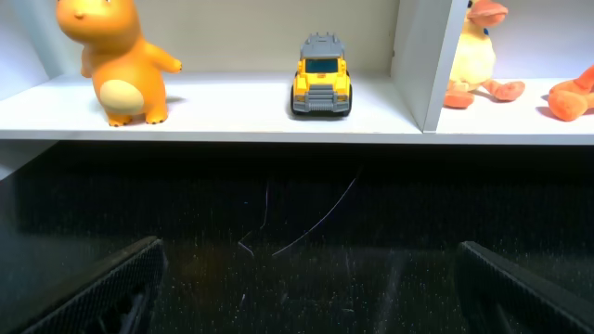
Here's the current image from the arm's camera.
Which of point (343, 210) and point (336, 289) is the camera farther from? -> point (343, 210)
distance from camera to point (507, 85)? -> about 34.0 centimeters
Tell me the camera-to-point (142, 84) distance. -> about 28.7 centimeters
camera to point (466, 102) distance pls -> about 32.9 centimeters
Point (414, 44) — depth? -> about 32.4 centimeters
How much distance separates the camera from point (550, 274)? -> about 26.3 centimeters
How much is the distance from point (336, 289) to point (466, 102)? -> about 24.5 centimeters
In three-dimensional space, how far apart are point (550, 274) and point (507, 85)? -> about 20.3 centimeters
